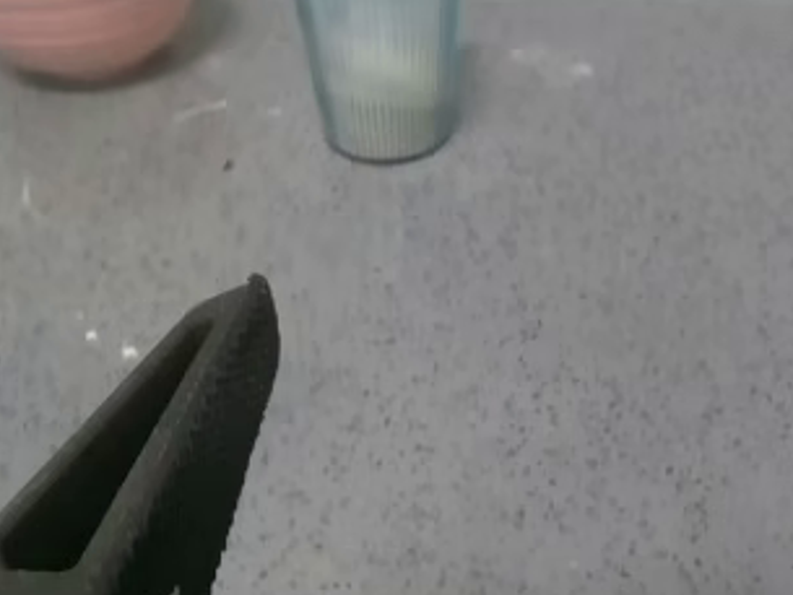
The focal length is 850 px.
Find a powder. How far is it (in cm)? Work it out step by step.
Pixel: (373, 58)
Endpoints: (323, 90), (445, 115)
Size in pixels = sqrt((445 - 323)**2 + (115 - 90)**2) = 125 px
Actual size ~ 6.4 cm
Distance = focal length * actual size / size in pixels = 850 * 6.4 / 125 = 43.5 cm
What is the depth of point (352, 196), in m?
0.432
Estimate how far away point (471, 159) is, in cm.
45.9
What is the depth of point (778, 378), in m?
0.357
